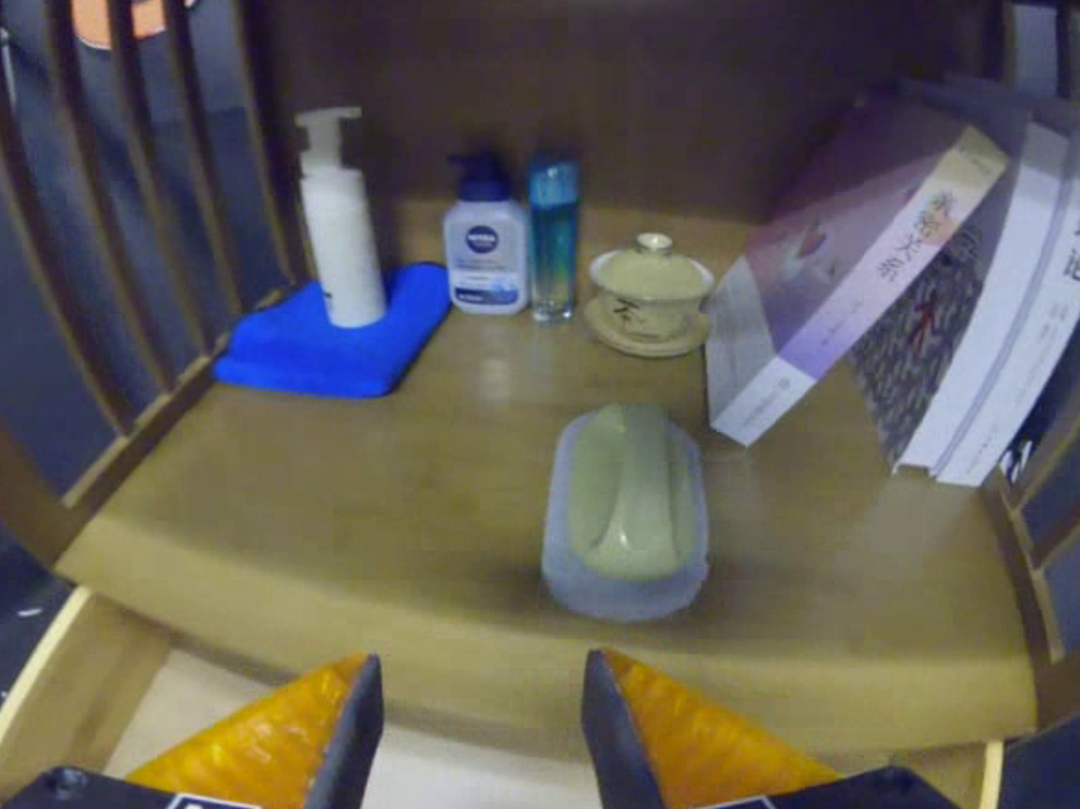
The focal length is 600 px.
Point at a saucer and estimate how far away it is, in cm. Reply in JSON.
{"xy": [619, 340], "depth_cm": 38.6}
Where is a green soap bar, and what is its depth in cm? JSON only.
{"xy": [624, 514], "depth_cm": 22.8}
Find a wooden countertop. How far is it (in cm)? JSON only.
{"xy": [333, 510], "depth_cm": 30.0}
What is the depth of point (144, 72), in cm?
26.1
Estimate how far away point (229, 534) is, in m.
0.288
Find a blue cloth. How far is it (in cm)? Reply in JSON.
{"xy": [333, 340], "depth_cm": 38.7}
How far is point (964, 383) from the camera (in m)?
0.242
